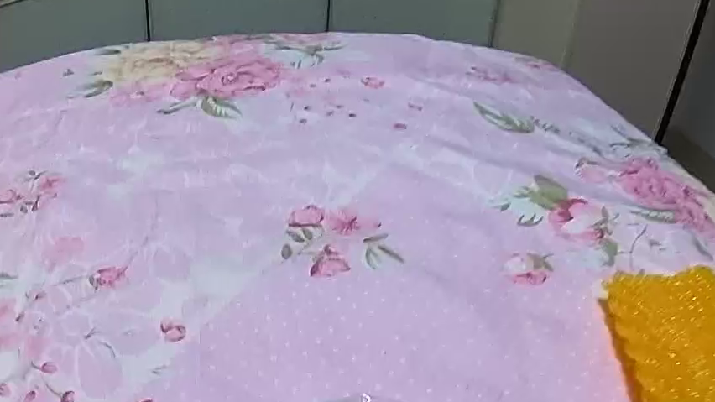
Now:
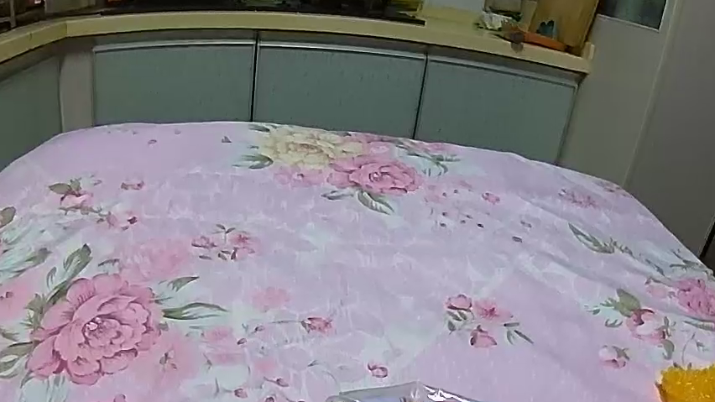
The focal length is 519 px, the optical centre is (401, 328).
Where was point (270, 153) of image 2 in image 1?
[113, 75]
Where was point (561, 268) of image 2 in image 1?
[456, 156]
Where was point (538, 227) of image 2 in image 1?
[430, 109]
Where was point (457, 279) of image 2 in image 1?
[309, 185]
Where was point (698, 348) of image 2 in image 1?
[652, 248]
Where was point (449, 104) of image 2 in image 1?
[361, 2]
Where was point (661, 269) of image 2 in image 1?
[598, 149]
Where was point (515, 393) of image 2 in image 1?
[372, 335]
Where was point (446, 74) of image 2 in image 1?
out of view
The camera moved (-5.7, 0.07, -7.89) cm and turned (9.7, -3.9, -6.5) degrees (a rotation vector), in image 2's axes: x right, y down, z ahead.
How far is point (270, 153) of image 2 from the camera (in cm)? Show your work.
In image 1: (113, 75)
Lens distortion: too large to triangulate
Depth by eye ~ 42.7 cm
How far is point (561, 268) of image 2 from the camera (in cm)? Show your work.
In image 1: (456, 156)
Lens distortion: too large to triangulate
Depth by eye ~ 35.0 cm
